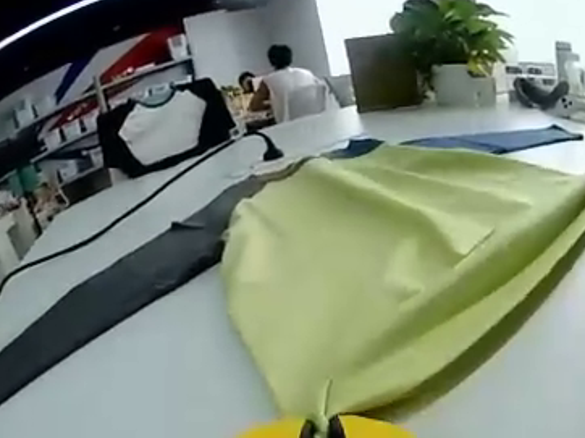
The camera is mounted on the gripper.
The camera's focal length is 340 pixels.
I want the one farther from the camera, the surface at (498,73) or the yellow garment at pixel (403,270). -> The surface at (498,73) is the more distant one.
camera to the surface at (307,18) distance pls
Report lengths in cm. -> I'd estimate 410.9 cm.
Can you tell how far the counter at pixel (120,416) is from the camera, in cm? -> Close to 14.0 cm.
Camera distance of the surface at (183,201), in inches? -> Close to 19.8 in.
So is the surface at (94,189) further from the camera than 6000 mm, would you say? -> no
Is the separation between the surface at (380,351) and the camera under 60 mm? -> no
